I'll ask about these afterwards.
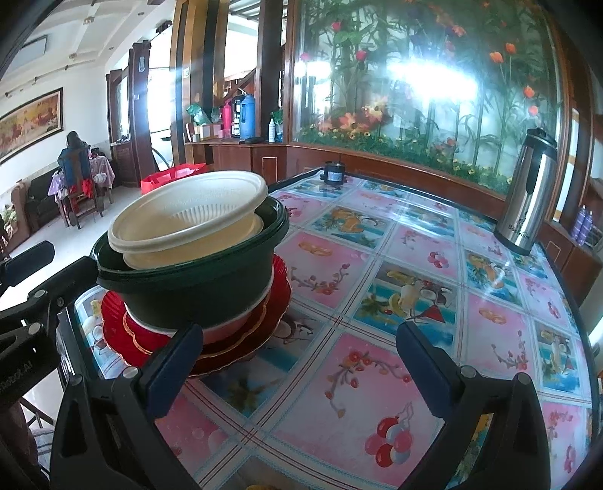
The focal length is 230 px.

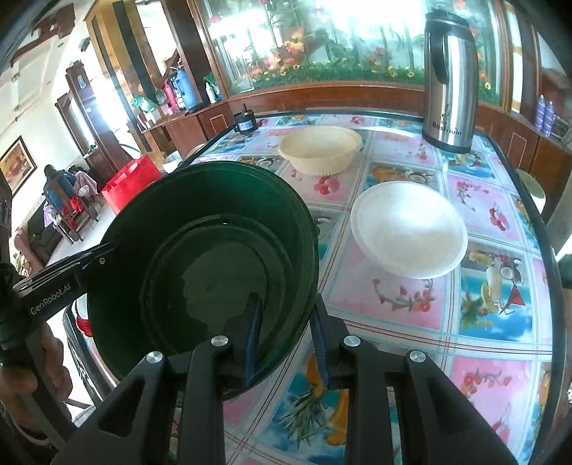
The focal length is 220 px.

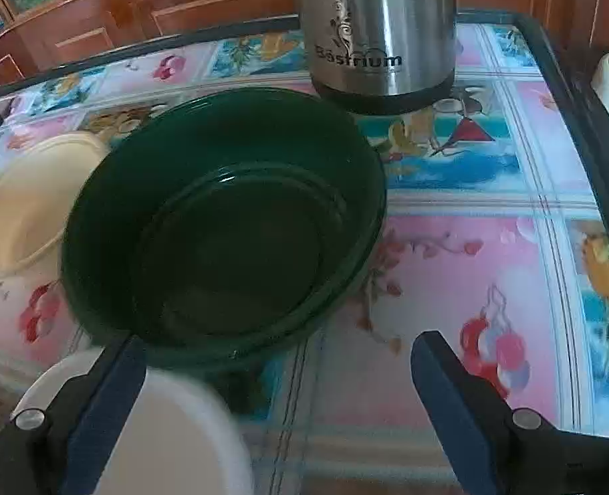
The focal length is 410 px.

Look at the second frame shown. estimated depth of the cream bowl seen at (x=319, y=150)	39.3 cm
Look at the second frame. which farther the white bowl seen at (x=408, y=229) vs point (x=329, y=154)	Point (x=329, y=154)
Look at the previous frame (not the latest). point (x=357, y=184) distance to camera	31.9 cm
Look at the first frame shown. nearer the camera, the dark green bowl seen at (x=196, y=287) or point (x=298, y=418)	The dark green bowl seen at (x=196, y=287)
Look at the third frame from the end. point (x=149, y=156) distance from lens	288.6 cm
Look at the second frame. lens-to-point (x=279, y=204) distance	14.7 cm
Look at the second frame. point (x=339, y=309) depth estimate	20.5 cm
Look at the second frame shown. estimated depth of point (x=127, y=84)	123.5 cm
